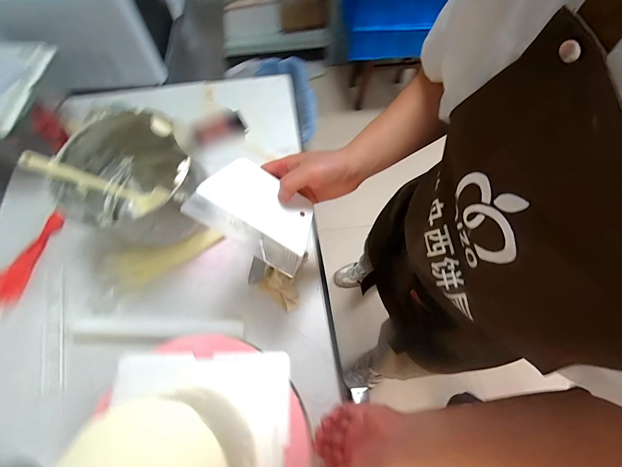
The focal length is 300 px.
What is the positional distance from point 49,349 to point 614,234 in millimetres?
785

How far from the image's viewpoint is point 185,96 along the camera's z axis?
81.0 cm

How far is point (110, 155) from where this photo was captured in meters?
0.544

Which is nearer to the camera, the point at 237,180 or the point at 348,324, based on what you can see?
the point at 237,180

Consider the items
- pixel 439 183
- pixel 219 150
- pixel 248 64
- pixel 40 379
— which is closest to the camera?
pixel 439 183

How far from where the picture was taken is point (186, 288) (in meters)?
0.564

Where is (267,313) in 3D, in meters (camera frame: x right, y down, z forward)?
(-0.085, 0.153, 0.574)

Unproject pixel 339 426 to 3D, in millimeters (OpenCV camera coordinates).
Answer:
(42, 287, 453)

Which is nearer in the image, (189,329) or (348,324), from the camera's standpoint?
(189,329)

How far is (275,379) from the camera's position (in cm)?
41.9

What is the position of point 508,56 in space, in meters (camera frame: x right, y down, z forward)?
(0.161, -0.144, 0.240)

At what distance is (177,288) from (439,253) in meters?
0.463

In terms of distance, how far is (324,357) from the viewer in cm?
55.3

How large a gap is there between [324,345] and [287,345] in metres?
0.068

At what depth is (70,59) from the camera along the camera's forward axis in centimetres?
69.7

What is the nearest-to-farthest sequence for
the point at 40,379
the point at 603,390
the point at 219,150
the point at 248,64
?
the point at 603,390 < the point at 40,379 < the point at 219,150 < the point at 248,64

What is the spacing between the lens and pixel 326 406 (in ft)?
1.727

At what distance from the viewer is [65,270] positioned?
0.573m

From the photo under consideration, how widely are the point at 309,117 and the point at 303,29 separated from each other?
105.5 cm

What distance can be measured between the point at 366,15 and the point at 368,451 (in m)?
1.425

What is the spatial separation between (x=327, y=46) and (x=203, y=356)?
2.037 m

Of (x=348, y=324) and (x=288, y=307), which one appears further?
(x=348, y=324)

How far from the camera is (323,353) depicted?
1.819ft
